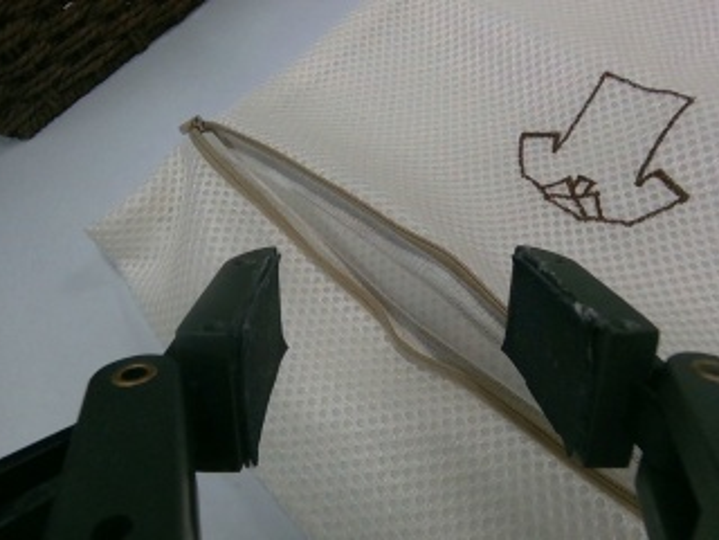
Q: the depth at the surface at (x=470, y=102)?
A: Relative to the camera, the surface at (x=470, y=102) sits at a depth of 8.2 in.
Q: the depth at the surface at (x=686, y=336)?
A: Relative to the camera, the surface at (x=686, y=336) sits at a depth of 5.8 in.
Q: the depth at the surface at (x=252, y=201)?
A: Relative to the camera, the surface at (x=252, y=201) sits at a depth of 7.2 in.
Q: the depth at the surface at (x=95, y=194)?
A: Relative to the camera, the surface at (x=95, y=194) sits at a depth of 9.1 in.
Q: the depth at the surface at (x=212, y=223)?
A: Relative to the camera, the surface at (x=212, y=223) sits at a depth of 7.2 in.
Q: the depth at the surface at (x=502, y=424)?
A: Relative to the camera, the surface at (x=502, y=424) sits at a depth of 5.8 in.
